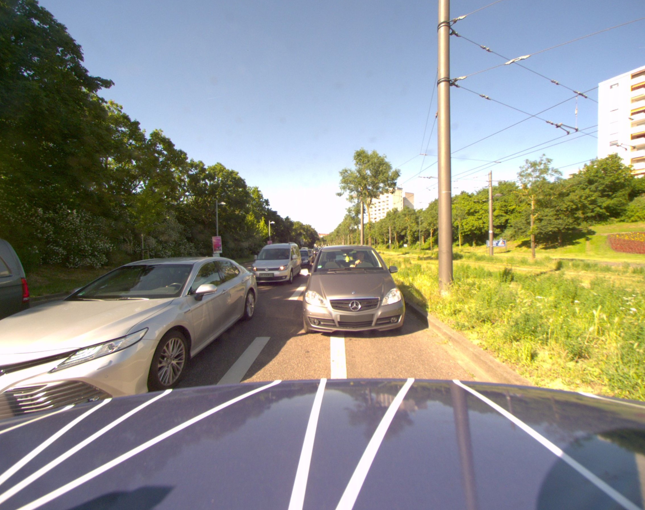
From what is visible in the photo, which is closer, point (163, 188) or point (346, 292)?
point (346, 292)

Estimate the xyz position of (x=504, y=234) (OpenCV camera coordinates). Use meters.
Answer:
(31.79, -3.58, 44.92)

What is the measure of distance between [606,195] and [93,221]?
204ft

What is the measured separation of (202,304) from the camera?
3541mm

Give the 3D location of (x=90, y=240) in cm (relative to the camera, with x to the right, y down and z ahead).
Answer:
(-1446, -88, 1613)

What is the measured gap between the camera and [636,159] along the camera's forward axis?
58.8 meters

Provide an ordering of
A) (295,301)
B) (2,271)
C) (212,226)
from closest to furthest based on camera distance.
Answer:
1. (2,271)
2. (295,301)
3. (212,226)

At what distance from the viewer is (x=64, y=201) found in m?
15.7

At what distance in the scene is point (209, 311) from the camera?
154 inches

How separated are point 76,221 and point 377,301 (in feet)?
63.6

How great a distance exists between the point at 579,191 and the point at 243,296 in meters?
42.0

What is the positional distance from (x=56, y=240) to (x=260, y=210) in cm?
4248

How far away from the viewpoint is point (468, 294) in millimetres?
6144

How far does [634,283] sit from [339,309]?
12.2m

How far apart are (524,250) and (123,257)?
47594 millimetres

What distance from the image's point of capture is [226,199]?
30.8 metres

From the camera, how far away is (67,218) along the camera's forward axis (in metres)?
14.9

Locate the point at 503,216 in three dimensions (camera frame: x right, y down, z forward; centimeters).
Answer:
(3234, -693, 4570)

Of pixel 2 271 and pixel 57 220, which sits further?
pixel 57 220

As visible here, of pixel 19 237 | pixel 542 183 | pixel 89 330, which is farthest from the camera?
pixel 542 183

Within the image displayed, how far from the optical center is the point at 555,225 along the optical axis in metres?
31.5

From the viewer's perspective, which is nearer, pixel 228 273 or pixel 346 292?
pixel 346 292

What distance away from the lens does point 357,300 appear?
422 cm
